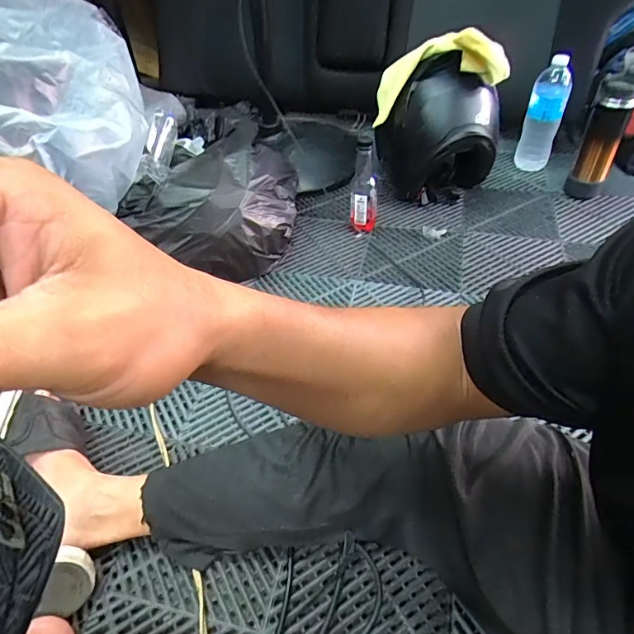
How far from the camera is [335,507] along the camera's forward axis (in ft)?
1.66

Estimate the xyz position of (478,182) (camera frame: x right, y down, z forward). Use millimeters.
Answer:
(372, -311, 1064)

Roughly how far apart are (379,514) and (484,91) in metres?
0.81

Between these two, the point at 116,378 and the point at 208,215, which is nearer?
the point at 116,378

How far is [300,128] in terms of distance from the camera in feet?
3.93

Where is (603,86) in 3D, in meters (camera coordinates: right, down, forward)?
(0.561, -0.452, 0.904)

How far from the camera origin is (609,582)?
0.37 meters

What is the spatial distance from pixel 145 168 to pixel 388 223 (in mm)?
512

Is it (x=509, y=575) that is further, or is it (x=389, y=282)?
(x=389, y=282)

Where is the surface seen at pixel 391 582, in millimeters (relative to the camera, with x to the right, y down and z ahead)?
(88, 311, 540)

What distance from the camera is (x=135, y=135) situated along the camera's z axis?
0.81 m

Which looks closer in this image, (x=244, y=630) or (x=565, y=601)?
(x=565, y=601)

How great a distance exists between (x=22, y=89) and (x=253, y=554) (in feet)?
2.52

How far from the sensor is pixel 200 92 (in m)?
1.42

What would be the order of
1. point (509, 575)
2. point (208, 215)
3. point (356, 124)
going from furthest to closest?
point (356, 124)
point (208, 215)
point (509, 575)

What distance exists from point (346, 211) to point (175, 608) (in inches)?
31.72

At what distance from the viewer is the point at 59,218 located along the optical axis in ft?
0.44

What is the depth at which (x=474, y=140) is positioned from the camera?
0.92 m

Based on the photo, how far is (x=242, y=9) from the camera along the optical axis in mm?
934

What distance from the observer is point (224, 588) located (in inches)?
21.34

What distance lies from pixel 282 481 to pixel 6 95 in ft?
2.37

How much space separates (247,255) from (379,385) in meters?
0.59

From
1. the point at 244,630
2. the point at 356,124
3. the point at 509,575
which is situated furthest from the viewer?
the point at 356,124
